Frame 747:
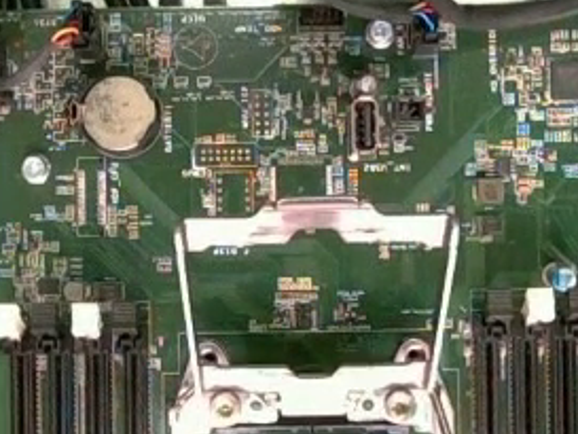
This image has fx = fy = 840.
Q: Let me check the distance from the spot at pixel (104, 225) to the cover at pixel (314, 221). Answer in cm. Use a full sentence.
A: The real-world distance between the spot at pixel (104, 225) and the cover at pixel (314, 221) is approximately 5.7 cm.
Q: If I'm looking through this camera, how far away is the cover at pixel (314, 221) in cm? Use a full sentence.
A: The cover at pixel (314, 221) lies at roughly 22.5 cm from the camera.
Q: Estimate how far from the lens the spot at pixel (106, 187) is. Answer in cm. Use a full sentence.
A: The spot at pixel (106, 187) sits 22.8 cm from the camera.
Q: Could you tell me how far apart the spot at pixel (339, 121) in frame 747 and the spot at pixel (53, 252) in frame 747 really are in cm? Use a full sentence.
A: The spot at pixel (339, 121) in frame 747 and the spot at pixel (53, 252) in frame 747 are 8.6 cm apart.
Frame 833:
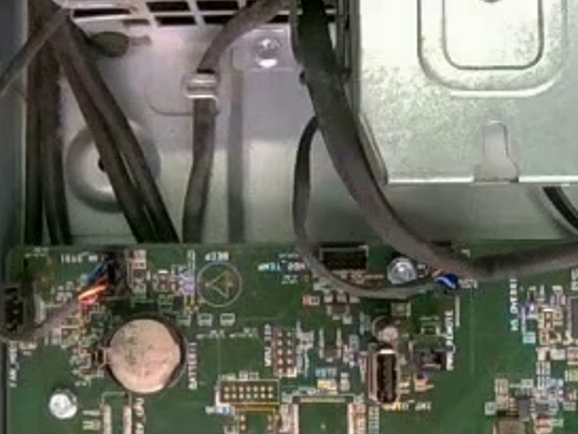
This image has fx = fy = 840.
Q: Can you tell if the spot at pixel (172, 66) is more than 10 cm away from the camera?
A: Yes.
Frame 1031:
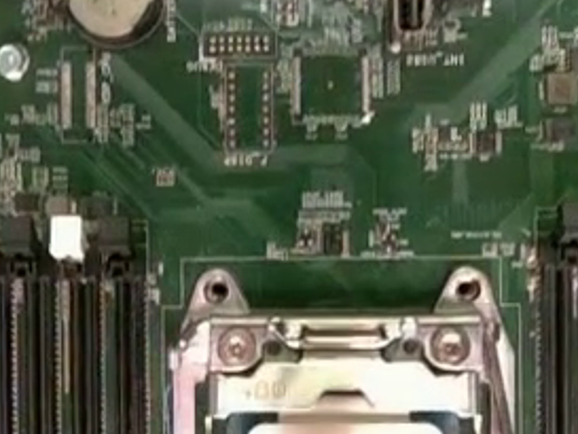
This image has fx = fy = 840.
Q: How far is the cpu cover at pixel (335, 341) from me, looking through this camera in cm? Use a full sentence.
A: The estimated depth of the cpu cover at pixel (335, 341) from the camera is 18.1 cm.
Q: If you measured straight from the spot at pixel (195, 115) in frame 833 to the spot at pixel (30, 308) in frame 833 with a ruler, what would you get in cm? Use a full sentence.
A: Going straight from the spot at pixel (195, 115) in frame 833 to the spot at pixel (30, 308) in frame 833 covers 7.3 cm.
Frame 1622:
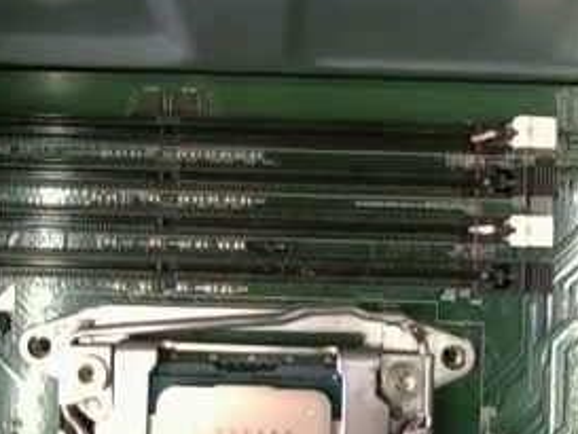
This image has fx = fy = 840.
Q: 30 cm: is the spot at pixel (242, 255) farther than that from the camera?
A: No.
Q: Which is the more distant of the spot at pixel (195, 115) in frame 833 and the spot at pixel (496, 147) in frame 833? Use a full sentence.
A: Of the pair the spot at pixel (195, 115) in frame 833 and the spot at pixel (496, 147) in frame 833, the one farther out is the spot at pixel (195, 115) in frame 833.
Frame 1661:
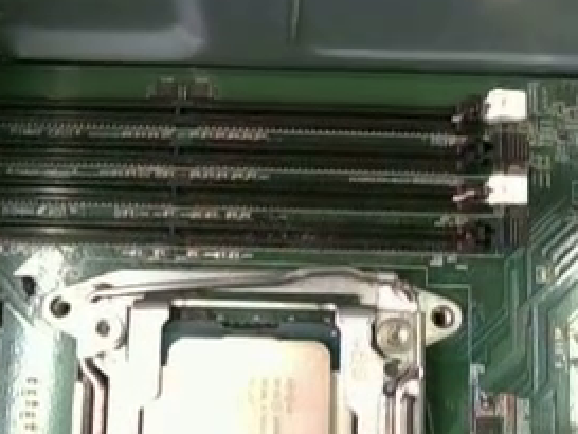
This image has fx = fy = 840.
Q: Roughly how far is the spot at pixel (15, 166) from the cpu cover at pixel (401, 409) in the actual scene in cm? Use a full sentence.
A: Measured point to point, the spot at pixel (15, 166) and the cpu cover at pixel (401, 409) are 11.3 cm apart.
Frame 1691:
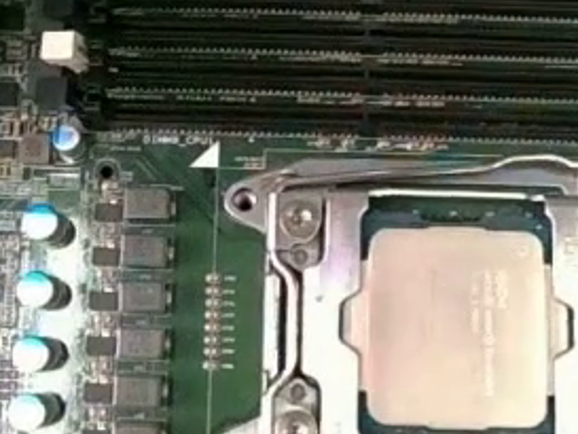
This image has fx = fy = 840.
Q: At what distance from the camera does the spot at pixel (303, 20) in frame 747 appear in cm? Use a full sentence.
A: The estimated depth of the spot at pixel (303, 20) in frame 747 from the camera is 22.6 cm.
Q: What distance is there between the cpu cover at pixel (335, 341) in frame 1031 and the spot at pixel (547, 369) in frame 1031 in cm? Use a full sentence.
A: The vector from the cpu cover at pixel (335, 341) in frame 1031 to the spot at pixel (547, 369) in frame 1031 has a length of 4.8 cm.
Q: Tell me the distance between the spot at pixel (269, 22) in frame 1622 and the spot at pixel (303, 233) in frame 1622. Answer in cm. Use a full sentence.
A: From the spot at pixel (269, 22) in frame 1622 to the spot at pixel (303, 233) in frame 1622 it is 5.4 cm.
